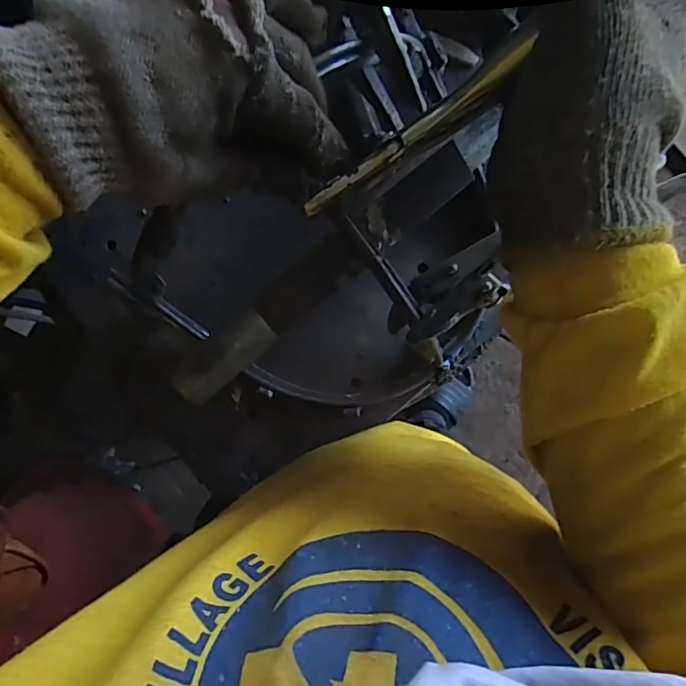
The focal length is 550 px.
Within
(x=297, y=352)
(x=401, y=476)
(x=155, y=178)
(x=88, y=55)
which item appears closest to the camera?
(x=88, y=55)

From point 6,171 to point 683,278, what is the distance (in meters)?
0.245

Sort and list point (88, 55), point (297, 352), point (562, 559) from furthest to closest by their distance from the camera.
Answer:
point (297, 352) → point (562, 559) → point (88, 55)

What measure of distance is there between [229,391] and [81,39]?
9.94 inches

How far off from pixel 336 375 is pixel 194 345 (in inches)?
4.06

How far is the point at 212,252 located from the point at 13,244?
0.689 ft

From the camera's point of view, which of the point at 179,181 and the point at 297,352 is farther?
the point at 297,352

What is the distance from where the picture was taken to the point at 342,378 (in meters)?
0.400

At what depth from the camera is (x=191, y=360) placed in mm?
367

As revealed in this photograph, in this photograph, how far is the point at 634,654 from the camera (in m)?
0.212

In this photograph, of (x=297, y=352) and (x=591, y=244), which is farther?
(x=297, y=352)

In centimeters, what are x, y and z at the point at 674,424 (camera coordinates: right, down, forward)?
(12.4, 3.1, 20.5)

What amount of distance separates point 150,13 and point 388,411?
281mm

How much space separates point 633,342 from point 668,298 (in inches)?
0.77

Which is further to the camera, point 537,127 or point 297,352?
point 297,352

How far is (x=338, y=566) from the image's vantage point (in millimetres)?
228

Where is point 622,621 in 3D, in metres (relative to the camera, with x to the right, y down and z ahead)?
(0.113, 0.112, 0.221)

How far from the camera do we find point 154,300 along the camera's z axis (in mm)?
368

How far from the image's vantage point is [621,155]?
0.641 feet

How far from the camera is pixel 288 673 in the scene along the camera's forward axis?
0.592ft

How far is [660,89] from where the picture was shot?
0.621 ft

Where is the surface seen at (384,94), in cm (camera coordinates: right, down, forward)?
(2.4, -14.4, 31.6)

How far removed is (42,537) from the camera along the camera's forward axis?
0.781 m
